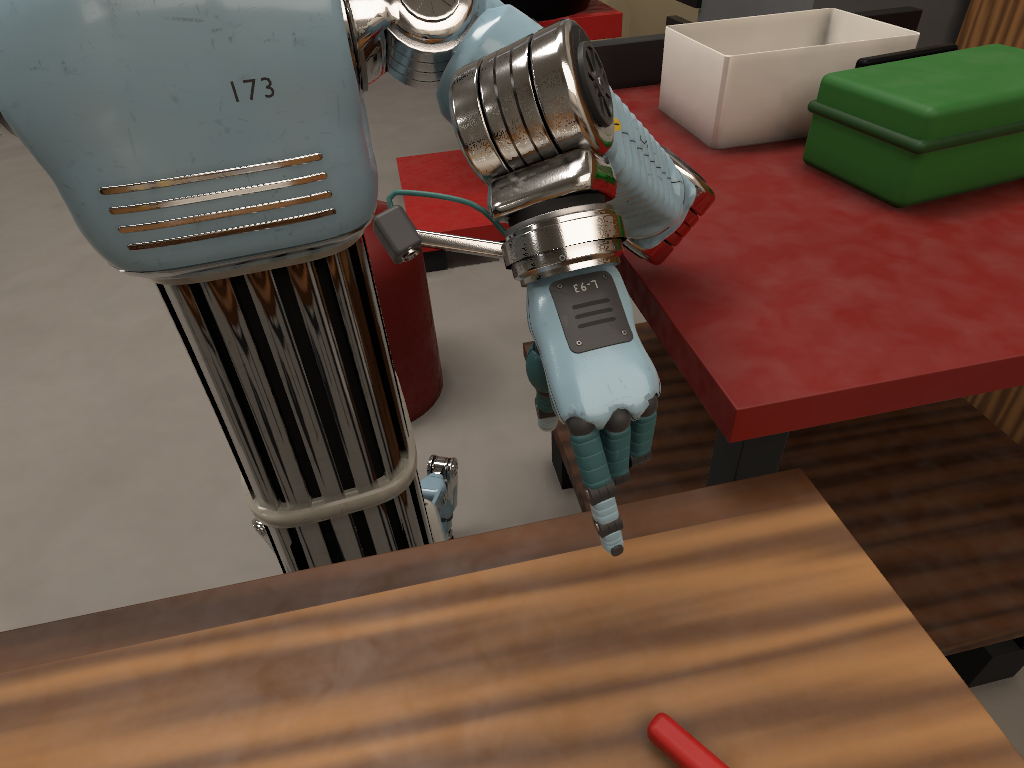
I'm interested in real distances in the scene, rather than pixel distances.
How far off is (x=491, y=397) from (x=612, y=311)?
5.630 ft

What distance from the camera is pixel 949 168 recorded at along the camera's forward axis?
0.75 metres

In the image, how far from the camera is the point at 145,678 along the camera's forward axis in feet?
1.52

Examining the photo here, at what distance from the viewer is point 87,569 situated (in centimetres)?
160.4

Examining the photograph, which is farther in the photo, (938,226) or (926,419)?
(926,419)

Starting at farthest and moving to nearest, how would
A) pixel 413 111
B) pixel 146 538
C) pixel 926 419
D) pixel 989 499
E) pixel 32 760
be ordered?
pixel 413 111 → pixel 146 538 → pixel 926 419 → pixel 989 499 → pixel 32 760

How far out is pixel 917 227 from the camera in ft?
2.41

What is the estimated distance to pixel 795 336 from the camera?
1.930 ft

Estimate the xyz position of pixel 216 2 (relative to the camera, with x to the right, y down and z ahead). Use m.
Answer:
(-0.227, -0.293, 0.487)

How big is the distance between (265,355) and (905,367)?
66.1cm

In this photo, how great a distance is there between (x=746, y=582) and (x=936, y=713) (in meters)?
0.14

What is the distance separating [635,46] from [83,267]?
2757 mm

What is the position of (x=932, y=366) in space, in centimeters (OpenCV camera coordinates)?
(36.2, -1.5, 54.5)

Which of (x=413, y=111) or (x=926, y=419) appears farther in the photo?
(x=413, y=111)

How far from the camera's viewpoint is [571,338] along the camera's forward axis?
311 millimetres

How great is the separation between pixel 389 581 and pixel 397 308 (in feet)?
4.18

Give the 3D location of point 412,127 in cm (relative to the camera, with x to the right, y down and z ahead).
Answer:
(-64.8, -167.1, 412.9)

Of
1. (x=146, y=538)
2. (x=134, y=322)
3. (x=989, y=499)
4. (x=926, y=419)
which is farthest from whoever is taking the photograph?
(x=134, y=322)

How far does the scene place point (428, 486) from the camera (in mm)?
1418

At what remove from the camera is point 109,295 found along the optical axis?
266.4 cm

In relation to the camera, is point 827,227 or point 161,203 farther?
point 827,227

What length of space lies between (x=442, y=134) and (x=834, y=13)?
323.1 cm

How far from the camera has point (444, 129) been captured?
4063mm
